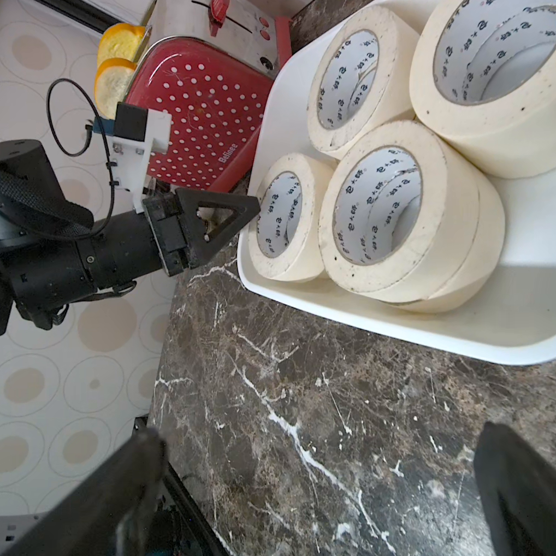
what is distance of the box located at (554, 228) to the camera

approx. 23.5 centimeters

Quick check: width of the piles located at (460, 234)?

approx. 13.0 centimeters

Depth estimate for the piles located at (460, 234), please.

approx. 21.9 centimeters

